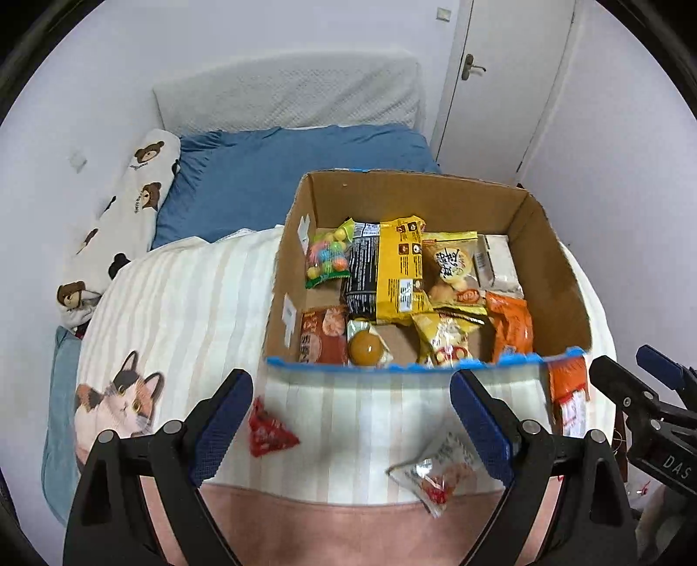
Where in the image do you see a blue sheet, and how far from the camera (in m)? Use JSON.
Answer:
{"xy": [279, 179], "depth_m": 0.953}

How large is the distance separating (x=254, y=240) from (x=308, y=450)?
29.0cm

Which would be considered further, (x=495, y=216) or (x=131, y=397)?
(x=495, y=216)

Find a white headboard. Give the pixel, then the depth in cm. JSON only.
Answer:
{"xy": [288, 96], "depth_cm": 106.4}

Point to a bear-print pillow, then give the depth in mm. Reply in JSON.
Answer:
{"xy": [126, 209], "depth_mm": 726}

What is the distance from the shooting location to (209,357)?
287mm

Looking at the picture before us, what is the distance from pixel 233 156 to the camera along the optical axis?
3.404 feet

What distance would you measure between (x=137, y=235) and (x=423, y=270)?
3.087 feet

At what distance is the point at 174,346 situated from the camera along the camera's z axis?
288 millimetres

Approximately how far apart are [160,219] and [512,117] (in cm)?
208.8

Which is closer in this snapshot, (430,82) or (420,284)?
(420,284)

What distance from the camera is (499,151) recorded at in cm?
153.7

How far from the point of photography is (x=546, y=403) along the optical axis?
9.70 inches

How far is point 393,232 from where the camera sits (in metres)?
0.34

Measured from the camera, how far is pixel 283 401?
273 mm

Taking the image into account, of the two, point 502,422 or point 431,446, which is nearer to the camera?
point 502,422

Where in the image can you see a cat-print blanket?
(118,401)

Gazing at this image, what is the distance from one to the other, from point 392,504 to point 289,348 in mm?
198

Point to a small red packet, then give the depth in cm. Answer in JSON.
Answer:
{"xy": [268, 429], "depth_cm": 24.3}

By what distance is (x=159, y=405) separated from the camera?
0.25 metres

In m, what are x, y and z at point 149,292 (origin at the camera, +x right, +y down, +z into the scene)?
(-0.299, -0.003, 0.320)

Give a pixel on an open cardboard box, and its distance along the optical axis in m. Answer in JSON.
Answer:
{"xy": [562, 270], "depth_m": 0.244}

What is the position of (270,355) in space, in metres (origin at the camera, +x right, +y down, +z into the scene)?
(-0.063, 0.049, 0.205)
